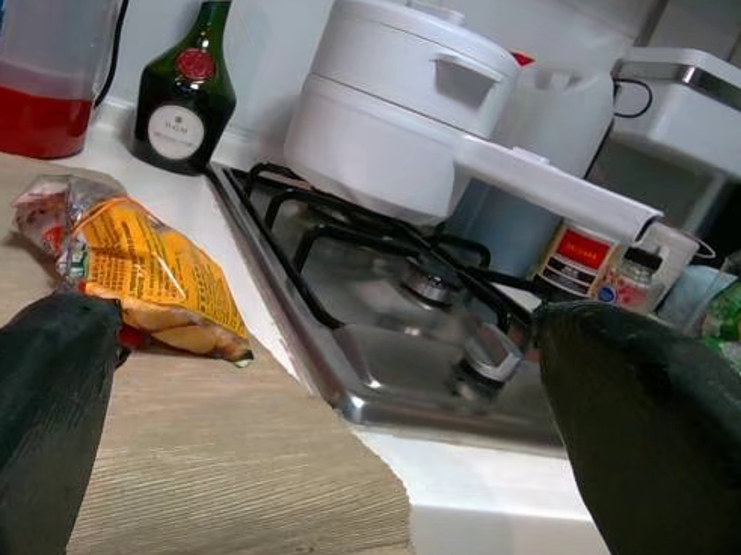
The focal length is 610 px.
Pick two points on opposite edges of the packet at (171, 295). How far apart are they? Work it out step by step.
Real span ≈ 14.4 cm
Edges: (30, 186), (251, 357)
Apparent span = √((251 - 30)² + (357 - 186)²) = 279 px
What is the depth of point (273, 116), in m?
0.755
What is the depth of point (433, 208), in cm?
57.3
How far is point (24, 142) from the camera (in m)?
0.499
